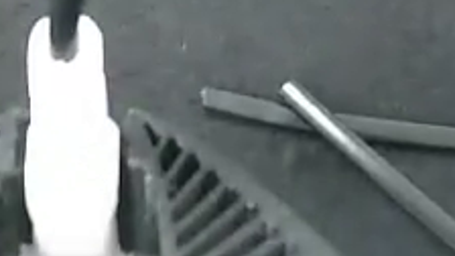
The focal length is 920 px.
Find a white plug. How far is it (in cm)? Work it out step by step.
Location: (72, 165)
Edges: (25, 171), (120, 171)
Apparent span = 120 - 25 = 95 px
Real span ≈ 1.3 cm
Distance from the camera = focal length * real span / apparent span = 920 * 1.3 / 95 = 12.6 cm
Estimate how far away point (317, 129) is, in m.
0.19
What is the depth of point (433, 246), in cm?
18.5
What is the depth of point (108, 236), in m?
0.12
